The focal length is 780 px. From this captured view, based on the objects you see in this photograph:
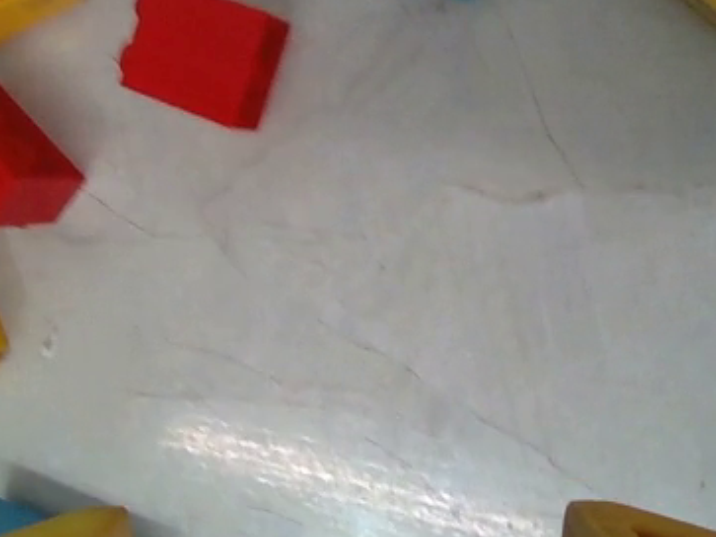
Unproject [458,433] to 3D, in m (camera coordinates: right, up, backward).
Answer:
(0.027, -0.044, -0.208)

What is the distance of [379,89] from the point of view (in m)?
0.20

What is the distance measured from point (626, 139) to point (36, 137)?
0.17 meters

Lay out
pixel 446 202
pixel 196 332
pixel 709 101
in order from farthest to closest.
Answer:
pixel 196 332 > pixel 446 202 > pixel 709 101

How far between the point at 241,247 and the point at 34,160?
0.217ft

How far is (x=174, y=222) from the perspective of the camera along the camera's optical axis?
0.23m

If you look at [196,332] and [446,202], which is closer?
[446,202]

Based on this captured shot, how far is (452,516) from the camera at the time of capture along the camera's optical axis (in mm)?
211

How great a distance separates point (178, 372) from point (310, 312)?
0.05 meters

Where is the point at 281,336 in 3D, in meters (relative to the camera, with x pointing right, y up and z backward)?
(-0.022, -0.019, -0.222)

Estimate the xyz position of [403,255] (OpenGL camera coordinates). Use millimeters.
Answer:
(12, 3, -208)

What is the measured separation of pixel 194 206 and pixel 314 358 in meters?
0.06

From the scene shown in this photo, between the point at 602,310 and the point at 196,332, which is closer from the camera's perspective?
the point at 602,310

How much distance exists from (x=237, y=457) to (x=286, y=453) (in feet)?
0.05

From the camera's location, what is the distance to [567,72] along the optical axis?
0.623 feet

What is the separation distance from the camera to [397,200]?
0.679 ft

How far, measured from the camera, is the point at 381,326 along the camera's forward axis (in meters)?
0.21

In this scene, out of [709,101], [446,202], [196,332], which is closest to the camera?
[709,101]

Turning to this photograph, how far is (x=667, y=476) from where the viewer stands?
193mm

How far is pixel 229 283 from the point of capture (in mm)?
225

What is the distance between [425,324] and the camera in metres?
0.21

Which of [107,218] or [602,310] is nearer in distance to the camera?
[602,310]

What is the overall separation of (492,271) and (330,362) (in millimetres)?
52
